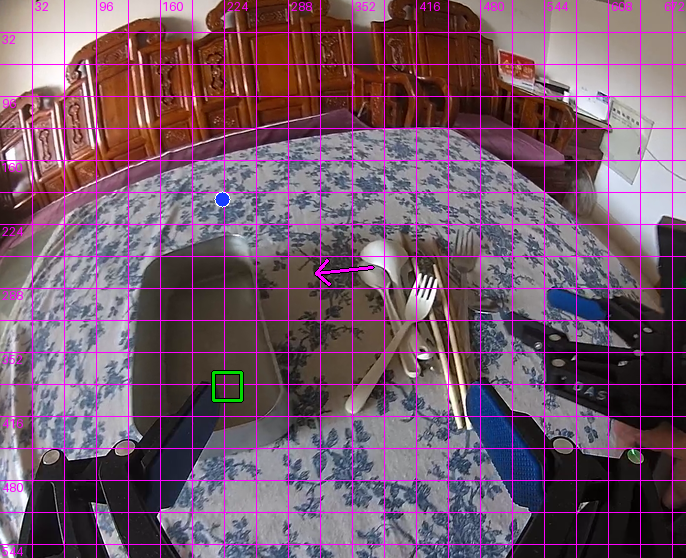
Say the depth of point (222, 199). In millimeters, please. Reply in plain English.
Its depth is about 477 mm.
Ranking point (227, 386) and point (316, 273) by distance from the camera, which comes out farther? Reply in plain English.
It's point (316, 273).
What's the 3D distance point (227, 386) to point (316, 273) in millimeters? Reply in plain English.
approx 159 mm
